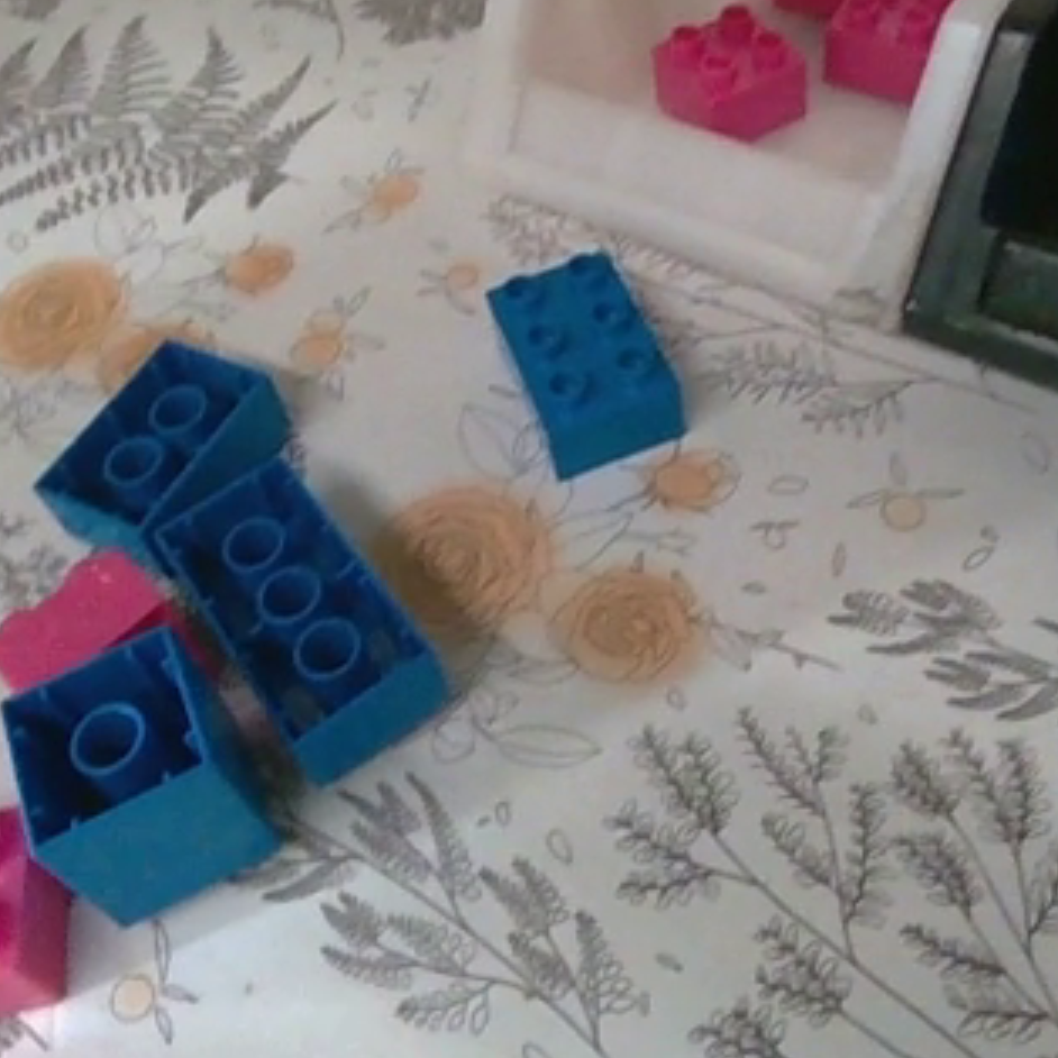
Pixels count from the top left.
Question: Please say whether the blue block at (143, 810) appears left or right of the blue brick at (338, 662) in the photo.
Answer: left

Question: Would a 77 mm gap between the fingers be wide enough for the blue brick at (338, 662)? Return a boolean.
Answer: true

